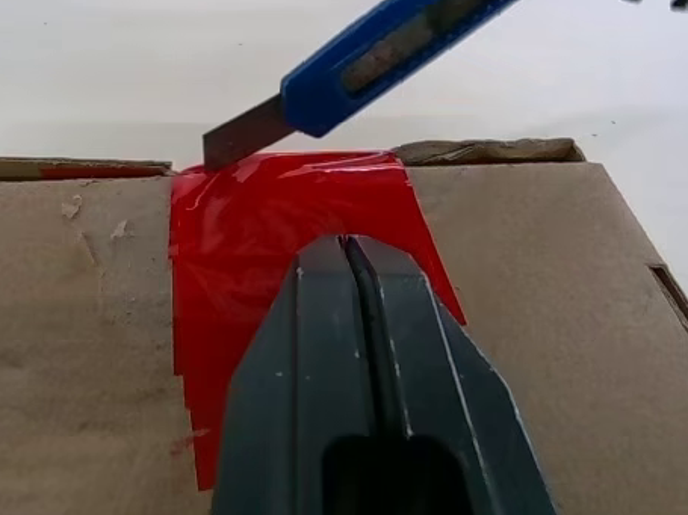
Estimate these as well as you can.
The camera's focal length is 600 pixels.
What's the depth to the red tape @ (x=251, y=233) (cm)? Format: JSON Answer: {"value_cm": 10.6}
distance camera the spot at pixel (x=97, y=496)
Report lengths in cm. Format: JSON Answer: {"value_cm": 8.1}
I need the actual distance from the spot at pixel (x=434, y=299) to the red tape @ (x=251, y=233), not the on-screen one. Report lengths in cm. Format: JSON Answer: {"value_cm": 4.5}
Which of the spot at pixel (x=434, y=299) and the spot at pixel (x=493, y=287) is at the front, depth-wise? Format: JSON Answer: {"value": "spot at pixel (x=434, y=299)"}
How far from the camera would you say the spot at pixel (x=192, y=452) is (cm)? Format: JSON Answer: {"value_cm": 8.4}
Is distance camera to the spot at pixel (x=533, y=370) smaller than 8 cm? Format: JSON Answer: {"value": false}
